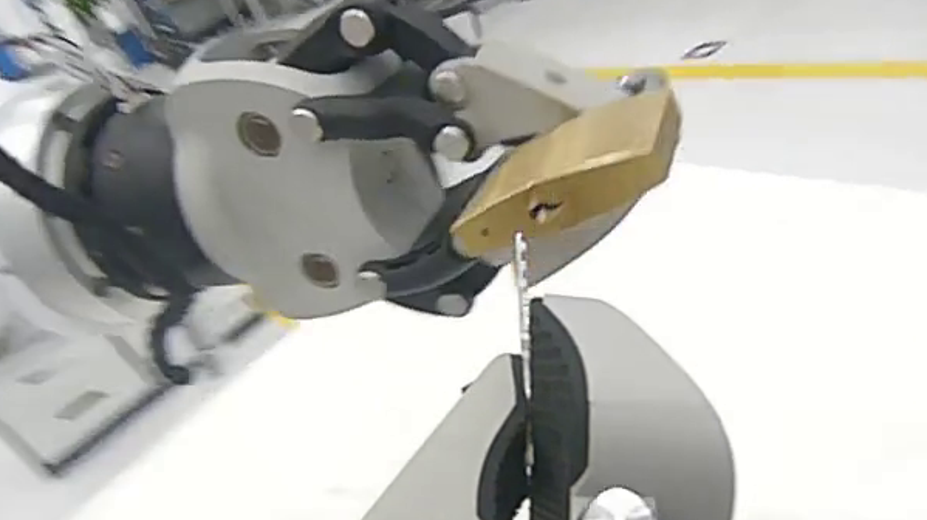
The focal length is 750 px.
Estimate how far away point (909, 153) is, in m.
1.61
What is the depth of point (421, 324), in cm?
56.2
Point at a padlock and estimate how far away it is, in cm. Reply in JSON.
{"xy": [578, 171], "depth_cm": 15.1}
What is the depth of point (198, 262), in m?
0.22
